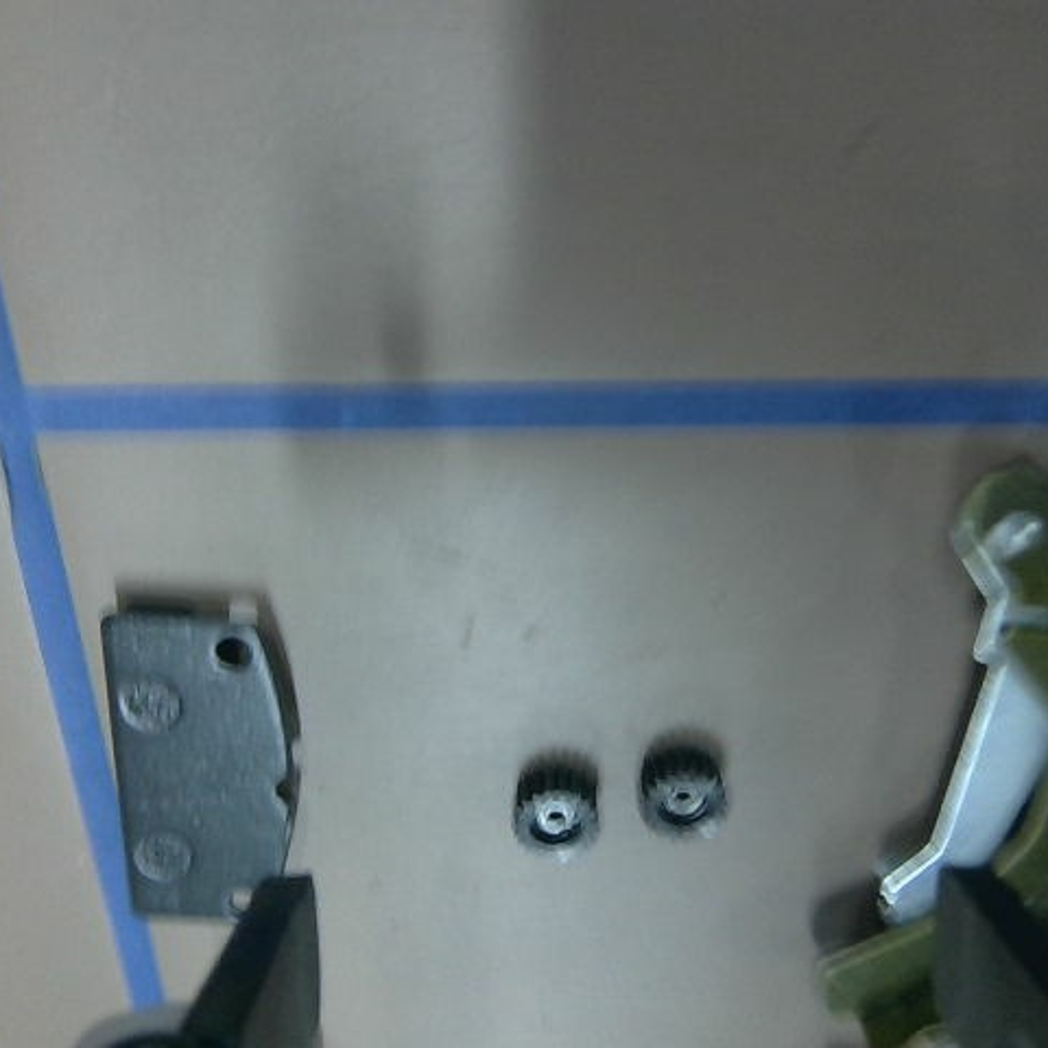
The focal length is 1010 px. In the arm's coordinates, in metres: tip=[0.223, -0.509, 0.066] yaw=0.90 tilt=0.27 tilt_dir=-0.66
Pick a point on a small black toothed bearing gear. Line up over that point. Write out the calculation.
Small black toothed bearing gear: at (682, 784)
Going straight down, the gripper lands at: (593, 644)
Offset right in the picture ≈ 0.020 m
Offset up in the picture ≈ -0.034 m
Picture right, in the arm's axes = (cos(yaw), sin(yaw)) = (cos(0.90), sin(0.90)) = (0.622, 0.783)
Picture up, in the arm's axes = (-sin(yaw), cos(yaw)) = (-0.783, 0.622)
Move = offset right × picture right + offset up × picture up = 0.020 × (0.622, 0.783) + (-0.034) × (-0.783, 0.622) = (0.039, -0.005) m
New position = tip + move = (0.223, -0.509) + (0.039, -0.005) = (0.262, -0.514) m
Length of the move = √(0.039² + (-0.005)²) = 0.039 m
Lined up before the move (within 0.02 m)? 0.039 ≥ 0.02, so no
